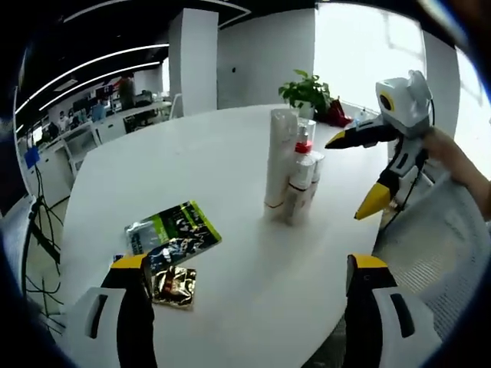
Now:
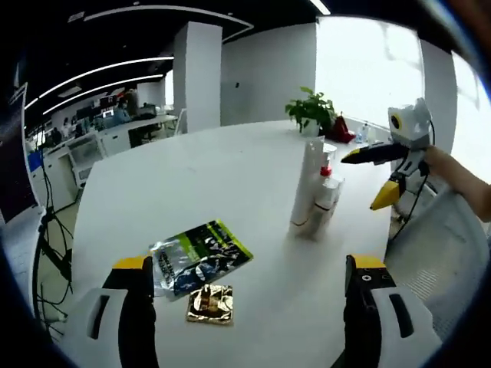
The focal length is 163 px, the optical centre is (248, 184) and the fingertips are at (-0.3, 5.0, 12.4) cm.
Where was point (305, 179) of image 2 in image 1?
[275, 155]
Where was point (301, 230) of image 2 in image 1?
[277, 213]
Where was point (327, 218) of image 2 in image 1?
[304, 199]
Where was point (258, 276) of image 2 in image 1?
[225, 260]
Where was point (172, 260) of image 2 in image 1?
[143, 241]
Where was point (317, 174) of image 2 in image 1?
[290, 150]
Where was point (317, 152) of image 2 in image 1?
[288, 125]
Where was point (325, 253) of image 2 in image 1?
[303, 238]
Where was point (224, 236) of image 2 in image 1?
[196, 217]
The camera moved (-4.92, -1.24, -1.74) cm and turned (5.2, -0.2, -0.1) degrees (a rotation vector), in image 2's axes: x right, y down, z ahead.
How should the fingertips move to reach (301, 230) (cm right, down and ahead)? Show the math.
Match in image 1: (277, 213)
Lens distortion: too large to triangulate
Depth by eye ≈ 28.8 cm
Right of the camera ≈ 10.0 cm
Down from the camera ≈ 8.7 cm
Offset = (right, down, depth) − fingertips = (10.0, 8.7, 28.8) − (-0.3, 5.0, 12.4) = (10.3, 3.7, 16.4) cm
Would closing now pinch that exact spot? no
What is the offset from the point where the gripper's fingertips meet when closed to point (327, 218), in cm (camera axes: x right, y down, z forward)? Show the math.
Match in image 1: (304, 199)
Lens distortion: too large to triangulate
Depth by eye ≈ 25.5 cm
Right of the camera ≈ 13.5 cm
Down from the camera ≈ 5.9 cm
Offset = (right, down, depth) − fingertips = (13.5, 5.9, 25.5) − (-0.3, 5.0, 12.4) = (13.8, 0.9, 13.1) cm
Would closing now pinch that exact spot? no
